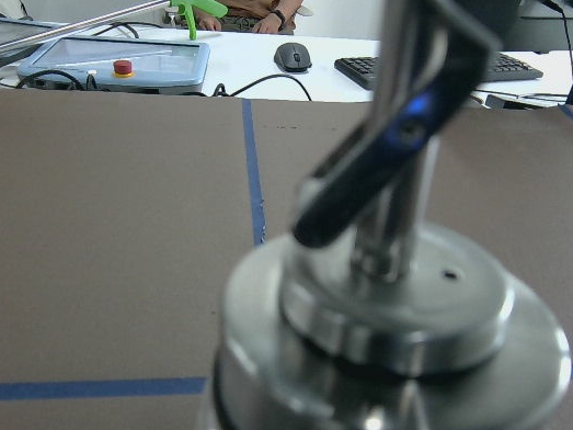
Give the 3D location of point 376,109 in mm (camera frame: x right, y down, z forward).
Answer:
(21, -24, 117)

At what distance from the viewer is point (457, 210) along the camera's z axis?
430mm

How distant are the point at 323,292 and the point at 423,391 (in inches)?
1.30

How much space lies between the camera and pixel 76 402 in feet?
0.80

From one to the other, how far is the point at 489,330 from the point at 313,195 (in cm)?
5.5

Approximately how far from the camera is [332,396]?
0.386 feet

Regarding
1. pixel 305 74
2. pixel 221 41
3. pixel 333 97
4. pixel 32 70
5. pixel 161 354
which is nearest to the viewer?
pixel 161 354

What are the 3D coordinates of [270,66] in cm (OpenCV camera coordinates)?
(-3.3, -29.7, 102.0)

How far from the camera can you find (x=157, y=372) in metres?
0.26

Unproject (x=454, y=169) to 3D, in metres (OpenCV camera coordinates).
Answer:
(0.162, -0.044, 0.492)

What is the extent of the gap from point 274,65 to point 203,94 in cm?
26.4

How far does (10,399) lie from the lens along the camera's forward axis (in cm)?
24.1

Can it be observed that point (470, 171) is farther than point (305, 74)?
No

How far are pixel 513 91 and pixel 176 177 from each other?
2.757ft

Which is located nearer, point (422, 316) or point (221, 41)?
point (422, 316)

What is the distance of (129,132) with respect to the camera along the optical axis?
0.49 meters

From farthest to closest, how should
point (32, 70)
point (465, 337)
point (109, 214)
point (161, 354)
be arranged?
point (32, 70) → point (109, 214) → point (161, 354) → point (465, 337)

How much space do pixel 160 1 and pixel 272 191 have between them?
0.77 meters

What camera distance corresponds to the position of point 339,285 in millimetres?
130

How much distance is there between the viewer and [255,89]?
0.92 metres

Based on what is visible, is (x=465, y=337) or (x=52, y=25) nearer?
(x=465, y=337)

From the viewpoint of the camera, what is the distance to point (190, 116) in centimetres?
53.6

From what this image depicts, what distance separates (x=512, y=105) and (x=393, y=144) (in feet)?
2.63
